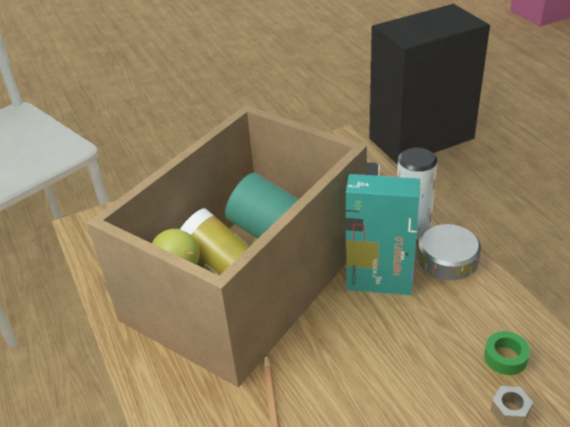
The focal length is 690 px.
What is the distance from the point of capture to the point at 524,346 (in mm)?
817

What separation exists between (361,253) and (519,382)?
24.6 cm

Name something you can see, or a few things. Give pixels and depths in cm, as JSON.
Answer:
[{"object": "can", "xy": [449, 252], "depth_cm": 92.6}, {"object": "box", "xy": [381, 233], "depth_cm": 85.5}, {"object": "nut", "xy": [515, 398], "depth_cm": 77.3}]

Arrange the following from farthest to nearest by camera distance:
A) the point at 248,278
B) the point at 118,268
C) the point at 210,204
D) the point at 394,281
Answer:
the point at 210,204 > the point at 394,281 > the point at 118,268 > the point at 248,278

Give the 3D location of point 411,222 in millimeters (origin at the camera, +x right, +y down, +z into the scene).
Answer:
(155, 11, 835)

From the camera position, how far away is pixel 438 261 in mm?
917

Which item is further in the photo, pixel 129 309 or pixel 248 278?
pixel 129 309

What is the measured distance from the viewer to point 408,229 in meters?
0.843

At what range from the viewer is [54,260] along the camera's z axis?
2256 mm

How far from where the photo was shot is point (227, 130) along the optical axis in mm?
952

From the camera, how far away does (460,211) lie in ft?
7.601

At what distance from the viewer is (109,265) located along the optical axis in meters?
0.838

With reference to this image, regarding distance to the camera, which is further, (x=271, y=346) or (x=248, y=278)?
(x=271, y=346)

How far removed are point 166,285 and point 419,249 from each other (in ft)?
1.182

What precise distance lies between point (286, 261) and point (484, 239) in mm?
1529

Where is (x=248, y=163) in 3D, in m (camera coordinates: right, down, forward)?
(-0.053, -0.074, 1.024)

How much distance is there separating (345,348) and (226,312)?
19.1cm

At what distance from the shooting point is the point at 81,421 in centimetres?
178.4
